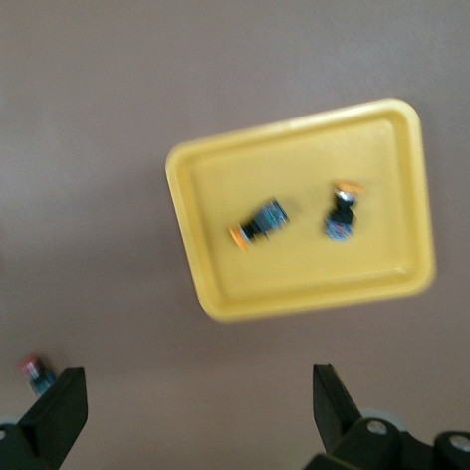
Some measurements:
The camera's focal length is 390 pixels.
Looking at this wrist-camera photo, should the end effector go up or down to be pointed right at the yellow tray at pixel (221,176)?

Up

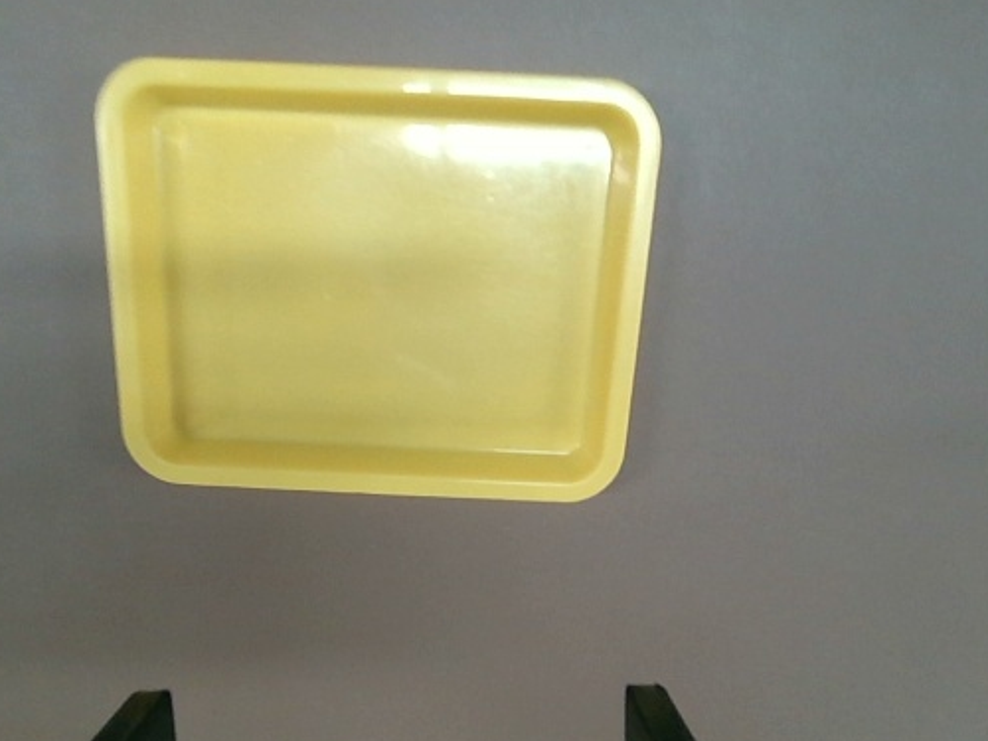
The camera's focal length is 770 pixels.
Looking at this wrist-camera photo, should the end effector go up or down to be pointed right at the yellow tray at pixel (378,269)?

Up

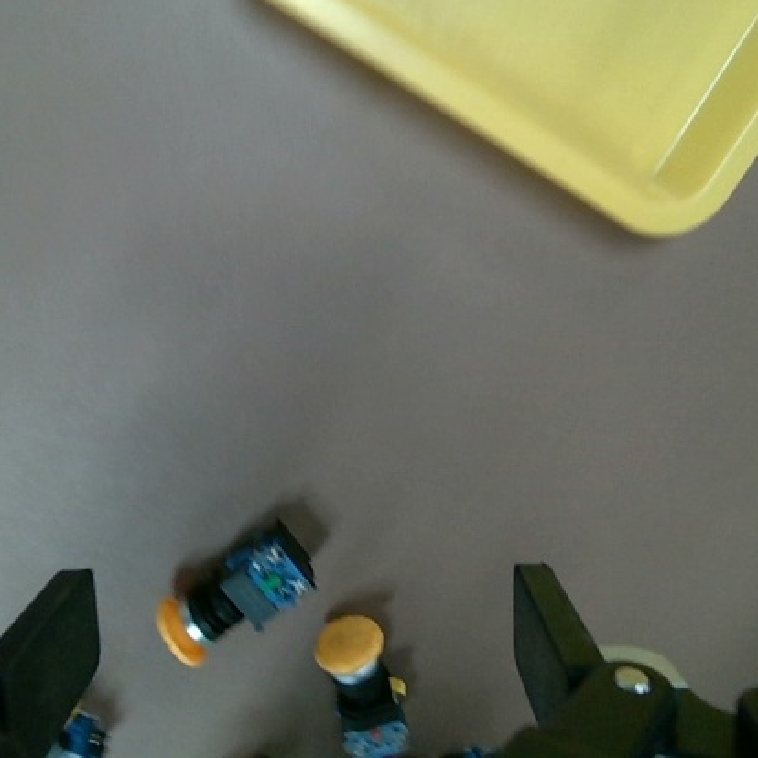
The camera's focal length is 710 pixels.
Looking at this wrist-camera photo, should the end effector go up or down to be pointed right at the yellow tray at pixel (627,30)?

Up

